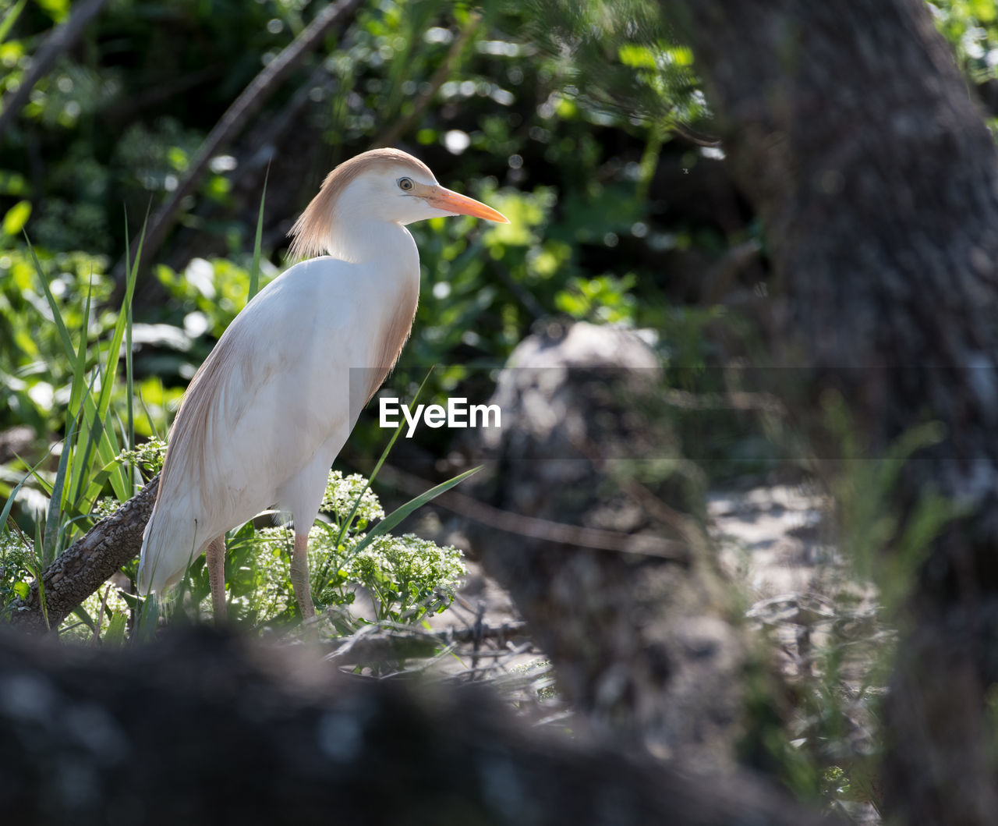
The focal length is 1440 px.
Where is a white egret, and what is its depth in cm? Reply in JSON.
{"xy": [295, 373], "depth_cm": 118.1}
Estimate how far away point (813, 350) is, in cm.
78.1
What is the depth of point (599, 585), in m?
0.905
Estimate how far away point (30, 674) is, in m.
0.653
